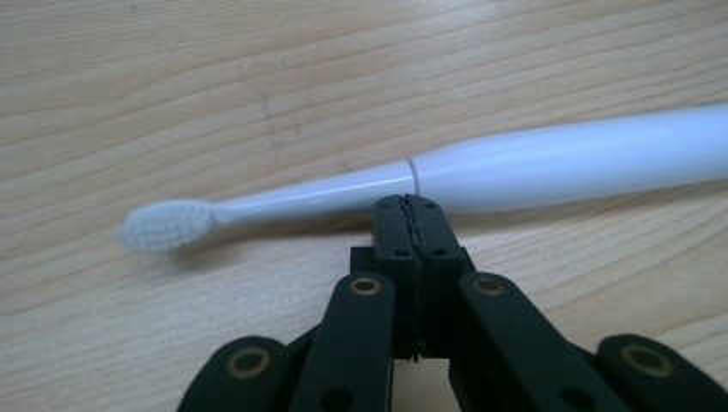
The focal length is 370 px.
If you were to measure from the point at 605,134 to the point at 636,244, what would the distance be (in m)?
0.039

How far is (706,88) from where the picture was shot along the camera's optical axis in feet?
0.492

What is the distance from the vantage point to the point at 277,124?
13.3 cm

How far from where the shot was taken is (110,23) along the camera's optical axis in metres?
0.147

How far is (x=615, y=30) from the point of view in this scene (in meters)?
0.160

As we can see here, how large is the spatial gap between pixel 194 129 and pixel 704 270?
6.99 inches

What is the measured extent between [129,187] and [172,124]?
2.6 cm

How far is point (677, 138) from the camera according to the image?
0.114 m

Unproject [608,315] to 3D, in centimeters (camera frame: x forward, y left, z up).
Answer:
(11.3, -7.6, -3.4)

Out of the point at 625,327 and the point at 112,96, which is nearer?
the point at 625,327

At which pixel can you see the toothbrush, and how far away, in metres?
(515, 169), 0.113 metres

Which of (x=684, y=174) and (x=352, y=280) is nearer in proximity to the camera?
(x=352, y=280)

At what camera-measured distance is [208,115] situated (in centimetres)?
13.3

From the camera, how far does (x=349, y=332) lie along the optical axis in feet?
0.197

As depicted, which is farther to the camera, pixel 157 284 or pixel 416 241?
pixel 157 284

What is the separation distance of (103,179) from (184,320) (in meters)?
0.056

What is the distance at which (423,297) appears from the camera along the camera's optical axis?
7.6 cm

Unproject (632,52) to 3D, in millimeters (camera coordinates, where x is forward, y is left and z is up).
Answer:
(156, -114, 65)
